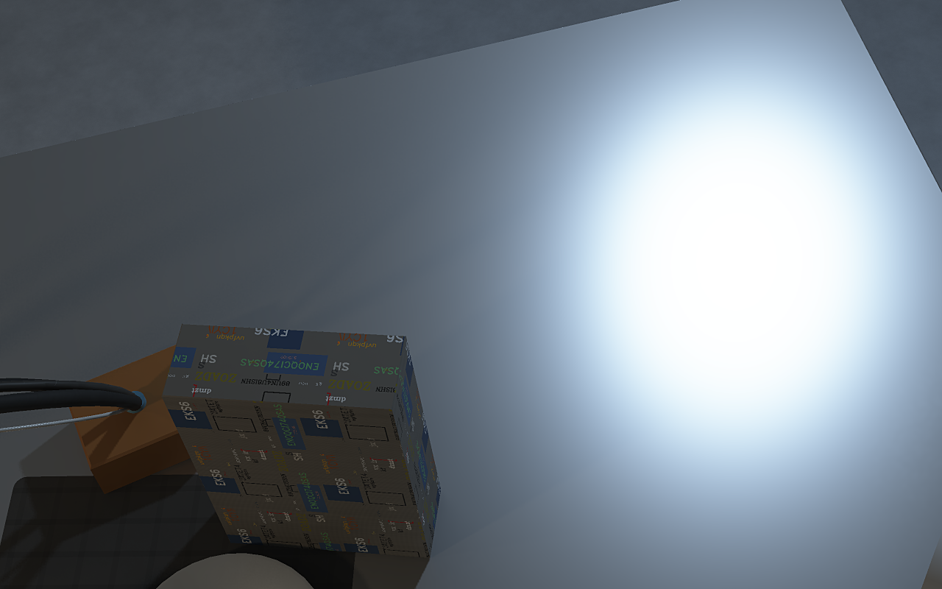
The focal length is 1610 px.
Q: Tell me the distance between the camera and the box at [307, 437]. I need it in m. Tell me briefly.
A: Estimated at 1.15 meters.
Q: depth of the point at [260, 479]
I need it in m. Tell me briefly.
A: Roughly 1.21 meters.
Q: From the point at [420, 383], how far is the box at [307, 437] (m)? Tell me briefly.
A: approx 0.25 meters
